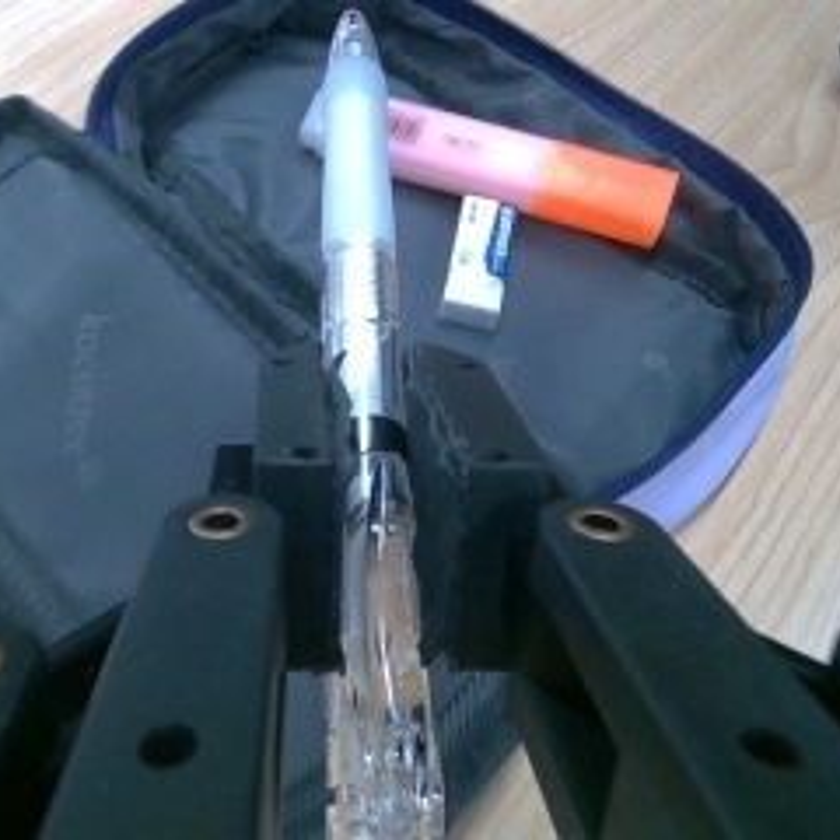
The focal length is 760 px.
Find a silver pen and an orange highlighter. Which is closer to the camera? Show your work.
Silver pen: at (383, 736), depth ≈ 8.3 cm
Orange highlighter: at (582, 187), depth ≈ 23.4 cm
Comparison: 8.3 < 23.4
Closer to the camera: silver pen
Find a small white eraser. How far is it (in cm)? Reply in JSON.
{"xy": [470, 306], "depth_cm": 22.6}
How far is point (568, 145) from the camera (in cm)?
23.8
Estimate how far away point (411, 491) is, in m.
0.10
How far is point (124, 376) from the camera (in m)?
0.19
